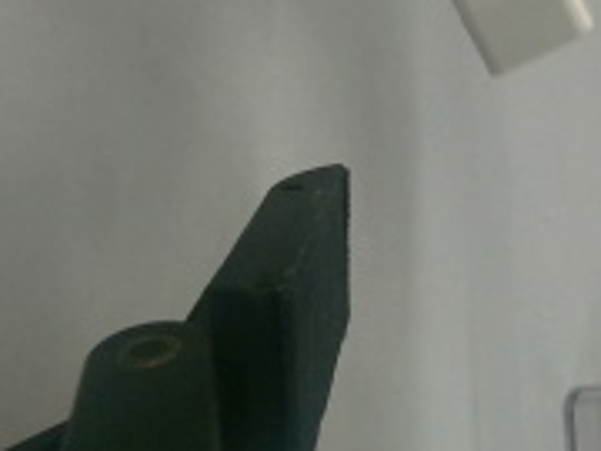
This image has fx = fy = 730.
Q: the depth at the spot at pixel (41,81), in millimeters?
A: 131 mm
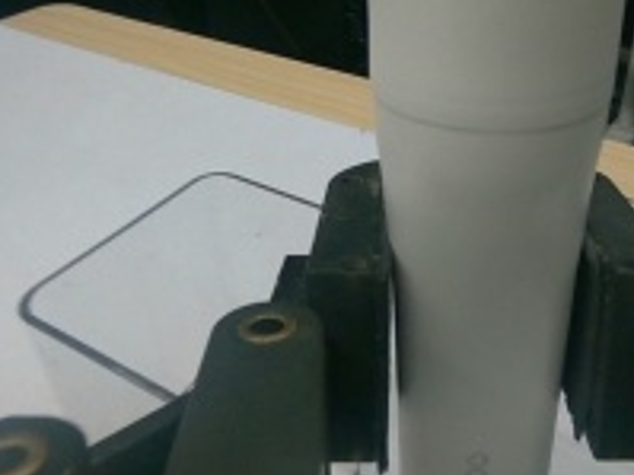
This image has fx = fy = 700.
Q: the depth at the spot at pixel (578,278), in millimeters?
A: 81 mm
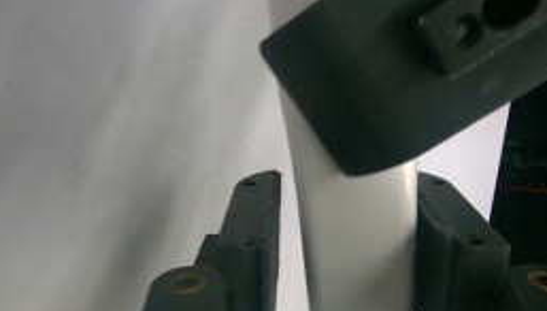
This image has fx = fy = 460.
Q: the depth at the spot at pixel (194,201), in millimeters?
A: 128 mm
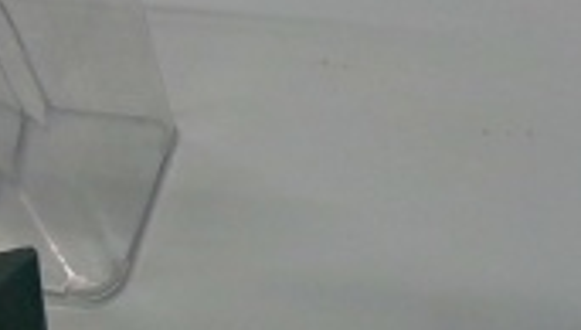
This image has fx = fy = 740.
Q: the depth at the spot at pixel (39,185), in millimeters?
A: 144 mm
